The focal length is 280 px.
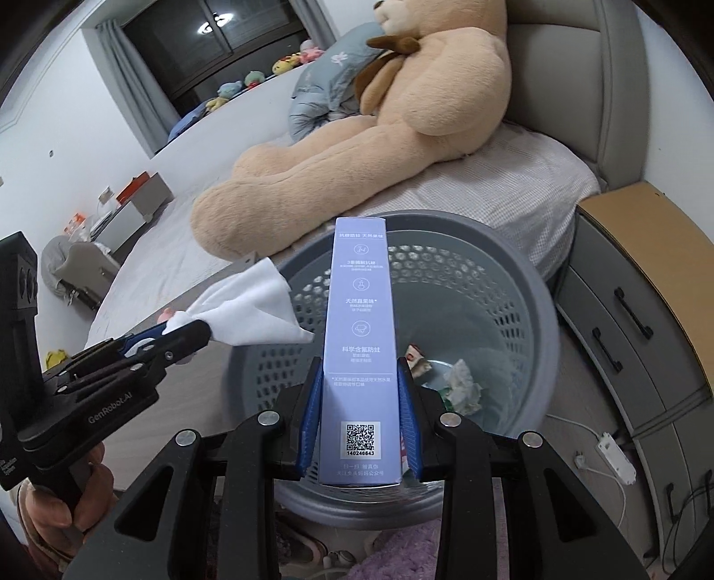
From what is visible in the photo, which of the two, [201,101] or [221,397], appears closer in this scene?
[221,397]

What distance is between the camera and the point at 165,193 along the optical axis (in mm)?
1439

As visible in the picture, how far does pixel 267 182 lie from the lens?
1.554ft

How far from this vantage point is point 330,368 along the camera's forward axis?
112mm

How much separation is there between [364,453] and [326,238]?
0.733 ft

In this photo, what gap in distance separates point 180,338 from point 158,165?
202.1cm

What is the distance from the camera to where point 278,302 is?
178 millimetres

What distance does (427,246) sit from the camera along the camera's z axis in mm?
262

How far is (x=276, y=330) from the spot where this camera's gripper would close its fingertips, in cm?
7.2

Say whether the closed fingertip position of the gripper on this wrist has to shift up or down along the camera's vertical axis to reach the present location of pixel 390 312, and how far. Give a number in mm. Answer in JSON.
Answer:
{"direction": "up", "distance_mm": 33}

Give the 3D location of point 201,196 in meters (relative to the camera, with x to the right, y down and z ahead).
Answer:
(-0.293, -0.203, 0.421)

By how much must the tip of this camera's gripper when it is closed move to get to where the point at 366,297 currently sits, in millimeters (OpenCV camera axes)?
(3, -40, 3)

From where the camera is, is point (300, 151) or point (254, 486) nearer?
point (254, 486)

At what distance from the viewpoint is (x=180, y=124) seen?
1259 millimetres

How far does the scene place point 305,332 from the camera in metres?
0.18

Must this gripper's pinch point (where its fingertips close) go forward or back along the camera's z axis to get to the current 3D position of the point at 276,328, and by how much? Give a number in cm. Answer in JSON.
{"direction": "forward", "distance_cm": 4.3}

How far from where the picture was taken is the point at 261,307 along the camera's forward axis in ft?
0.56

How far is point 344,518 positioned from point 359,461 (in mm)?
59

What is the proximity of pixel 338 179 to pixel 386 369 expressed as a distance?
453 mm

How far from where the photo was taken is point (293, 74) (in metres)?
1.18

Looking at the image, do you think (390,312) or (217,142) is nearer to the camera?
(390,312)

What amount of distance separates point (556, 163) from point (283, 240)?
0.62 m

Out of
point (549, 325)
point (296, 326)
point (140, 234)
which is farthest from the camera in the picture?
point (140, 234)

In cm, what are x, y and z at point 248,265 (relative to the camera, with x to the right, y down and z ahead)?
(-15.2, -5.4, 35.5)

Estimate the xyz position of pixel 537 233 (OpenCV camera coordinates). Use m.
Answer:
(0.353, -0.142, 0.445)

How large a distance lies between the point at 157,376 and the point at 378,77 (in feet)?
2.49

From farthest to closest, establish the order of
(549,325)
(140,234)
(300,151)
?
(140,234), (300,151), (549,325)
